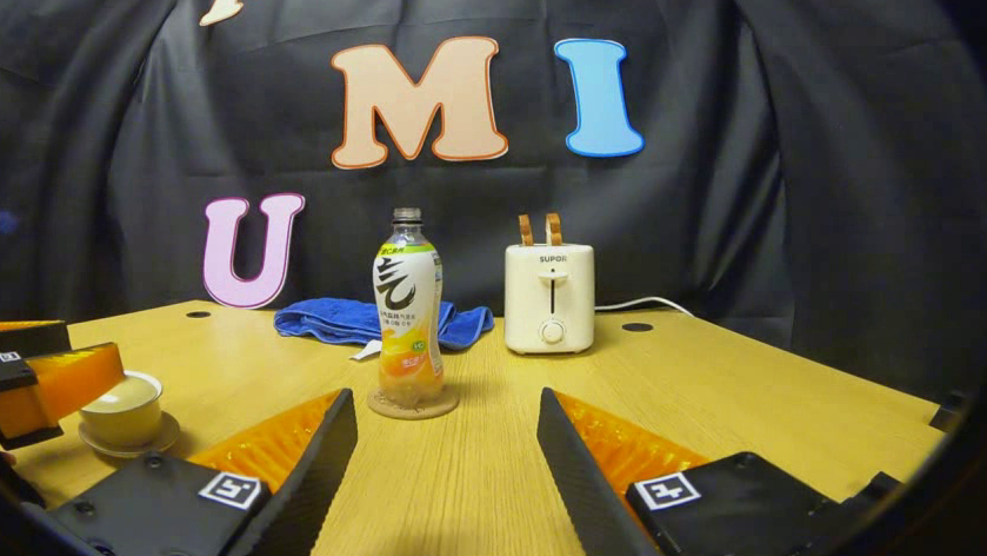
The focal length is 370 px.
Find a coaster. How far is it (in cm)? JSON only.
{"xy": [382, 405], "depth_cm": 33.1}
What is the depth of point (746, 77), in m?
0.634
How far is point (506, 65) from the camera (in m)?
0.717
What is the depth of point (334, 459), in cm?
10.4
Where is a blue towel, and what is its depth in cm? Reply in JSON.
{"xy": [340, 320], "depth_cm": 58.8}
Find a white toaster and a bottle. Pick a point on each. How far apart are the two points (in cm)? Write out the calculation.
White toaster: at (549, 270), depth ≈ 48.4 cm
Bottle: at (408, 264), depth ≈ 32.3 cm
Offset in the image plane ≈ 16.8 cm
Depth offset = 48.4 - 32.3 = 16.1 cm
Total distance = √(offset in the image plane² + depth offset²) = √(16.8² + 16.1²) = 23.3 cm
